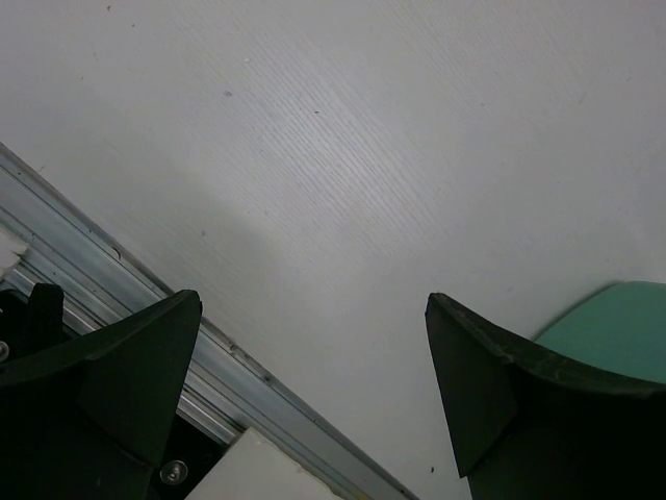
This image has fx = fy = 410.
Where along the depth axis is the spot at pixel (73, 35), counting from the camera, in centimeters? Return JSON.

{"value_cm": 26.7}

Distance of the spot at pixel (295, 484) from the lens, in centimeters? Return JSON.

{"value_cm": 34.2}

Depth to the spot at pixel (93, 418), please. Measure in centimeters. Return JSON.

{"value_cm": 8.4}

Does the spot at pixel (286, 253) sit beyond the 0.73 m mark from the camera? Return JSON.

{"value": false}

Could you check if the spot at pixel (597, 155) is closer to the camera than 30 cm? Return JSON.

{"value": false}

